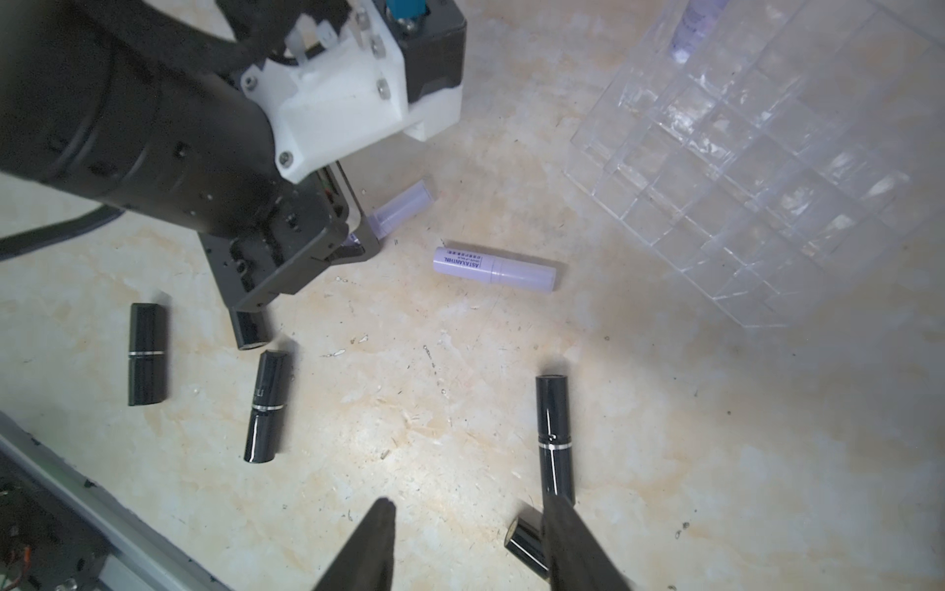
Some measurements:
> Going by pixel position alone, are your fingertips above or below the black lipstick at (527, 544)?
above
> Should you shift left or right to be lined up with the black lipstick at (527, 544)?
right
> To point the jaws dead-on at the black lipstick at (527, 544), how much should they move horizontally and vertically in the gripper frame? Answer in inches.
right: 1.4 inches / down: 4.7 inches
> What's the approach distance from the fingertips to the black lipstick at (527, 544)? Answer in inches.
2.4 inches
